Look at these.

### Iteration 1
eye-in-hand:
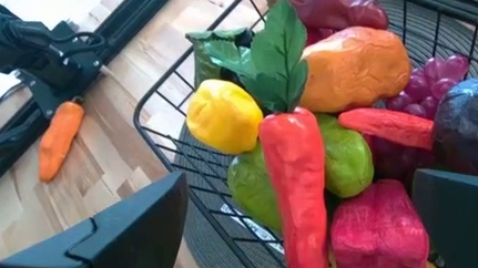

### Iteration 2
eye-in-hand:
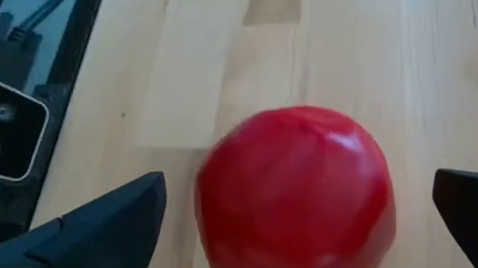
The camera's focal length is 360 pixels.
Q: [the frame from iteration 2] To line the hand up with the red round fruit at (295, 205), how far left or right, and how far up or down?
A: 0.3 cm to the left / 0.1 cm down.
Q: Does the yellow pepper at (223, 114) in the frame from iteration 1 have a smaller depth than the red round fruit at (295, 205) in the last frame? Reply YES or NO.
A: NO.
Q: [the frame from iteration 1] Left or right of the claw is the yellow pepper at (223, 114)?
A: Left.
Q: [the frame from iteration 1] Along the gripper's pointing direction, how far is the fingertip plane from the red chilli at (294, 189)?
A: 9.4 cm.
